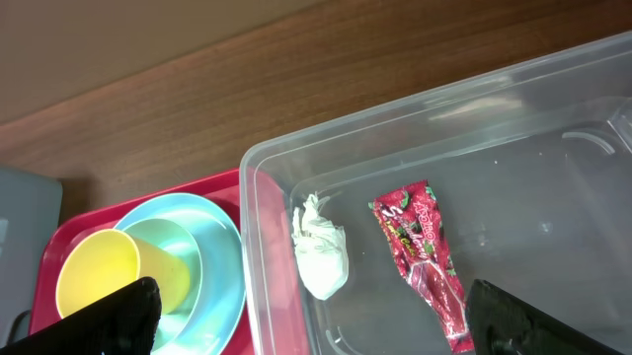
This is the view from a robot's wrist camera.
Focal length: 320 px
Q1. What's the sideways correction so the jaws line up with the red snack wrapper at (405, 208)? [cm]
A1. right: 8.1 centimeters

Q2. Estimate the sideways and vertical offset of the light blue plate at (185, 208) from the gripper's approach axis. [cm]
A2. left: 13.8 centimeters, down: 10.1 centimeters

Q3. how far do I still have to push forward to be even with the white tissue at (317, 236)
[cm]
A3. 15.7 centimeters

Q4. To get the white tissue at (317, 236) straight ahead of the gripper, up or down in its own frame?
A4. down

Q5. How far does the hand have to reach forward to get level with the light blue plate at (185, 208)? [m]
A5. 0.223 meters

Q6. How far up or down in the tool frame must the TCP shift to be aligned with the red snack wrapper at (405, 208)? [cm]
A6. down: 7.3 centimeters

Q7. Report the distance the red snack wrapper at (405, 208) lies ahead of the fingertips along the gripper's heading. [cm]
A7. 17.6 centimeters

